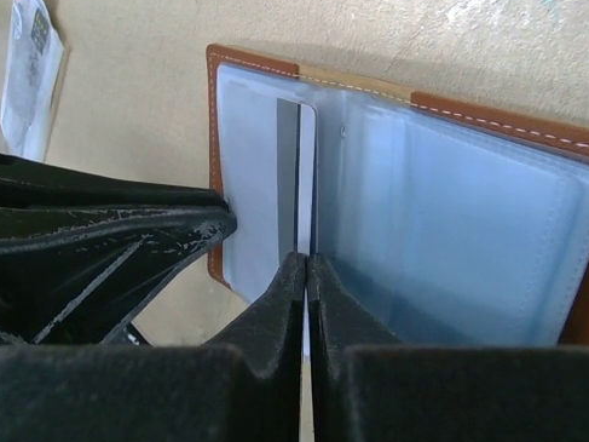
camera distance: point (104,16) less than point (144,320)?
yes
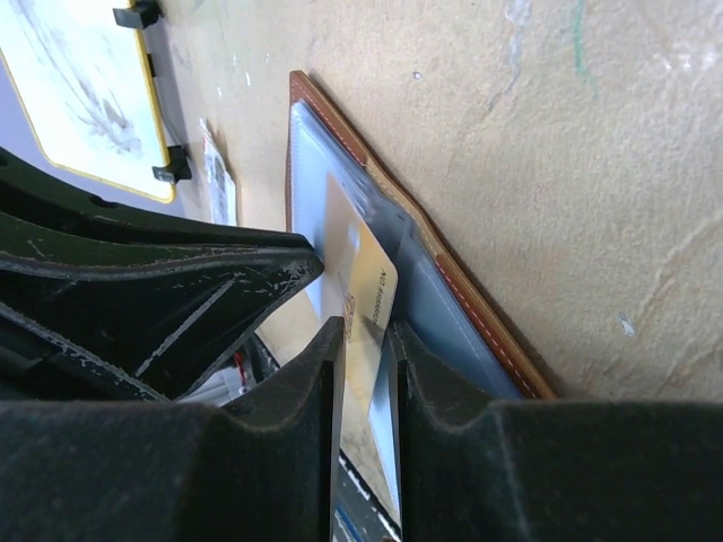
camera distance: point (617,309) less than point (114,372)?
yes
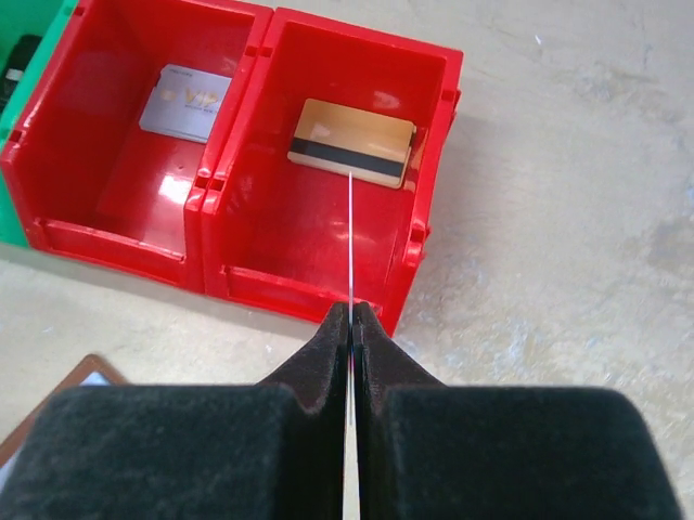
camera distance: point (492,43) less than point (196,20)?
no
